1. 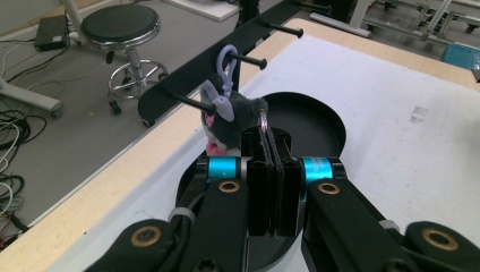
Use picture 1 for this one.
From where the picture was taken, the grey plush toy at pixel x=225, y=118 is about 23.2 cm away.
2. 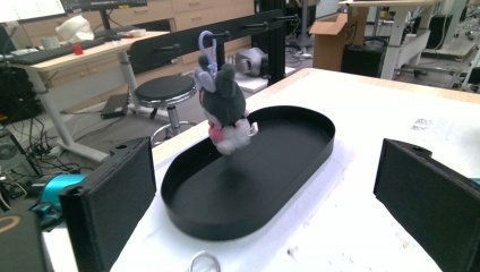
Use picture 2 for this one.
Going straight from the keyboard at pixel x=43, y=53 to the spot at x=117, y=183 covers 149.6 cm.
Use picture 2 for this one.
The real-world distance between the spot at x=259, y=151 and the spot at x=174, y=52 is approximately 20.3 cm.
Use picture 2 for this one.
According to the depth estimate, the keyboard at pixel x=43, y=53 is 117.8 cm from the camera.
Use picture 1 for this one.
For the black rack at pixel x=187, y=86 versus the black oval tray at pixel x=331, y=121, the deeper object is the black oval tray.
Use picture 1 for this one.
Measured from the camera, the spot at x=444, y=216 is 31.1 cm away.
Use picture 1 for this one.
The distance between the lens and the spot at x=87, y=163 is 111.2 cm.
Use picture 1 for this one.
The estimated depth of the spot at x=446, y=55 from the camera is 142.6 cm.
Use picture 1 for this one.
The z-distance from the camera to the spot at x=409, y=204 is 32.0 cm.
